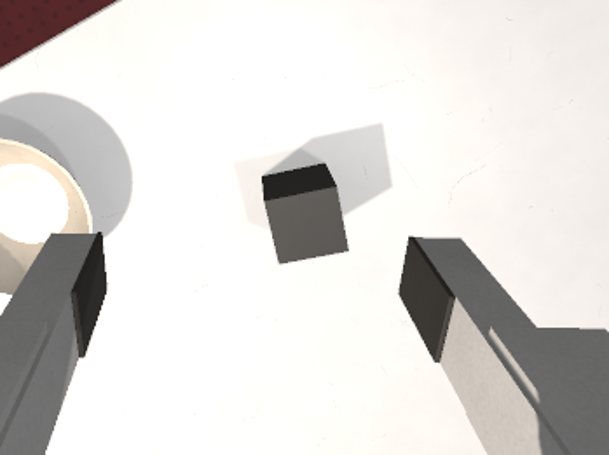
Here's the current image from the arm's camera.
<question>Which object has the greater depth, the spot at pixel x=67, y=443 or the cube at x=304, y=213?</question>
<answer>the spot at pixel x=67, y=443</answer>
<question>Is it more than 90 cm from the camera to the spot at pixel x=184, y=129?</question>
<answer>nope</answer>
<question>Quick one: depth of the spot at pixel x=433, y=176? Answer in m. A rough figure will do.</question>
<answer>roughly 0.42 m</answer>
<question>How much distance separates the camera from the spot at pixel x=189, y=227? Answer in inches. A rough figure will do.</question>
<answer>roughly 16 in</answer>
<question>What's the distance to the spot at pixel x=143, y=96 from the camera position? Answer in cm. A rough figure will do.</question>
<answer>roughly 36 cm</answer>
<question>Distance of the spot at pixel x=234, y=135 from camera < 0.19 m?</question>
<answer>nope</answer>
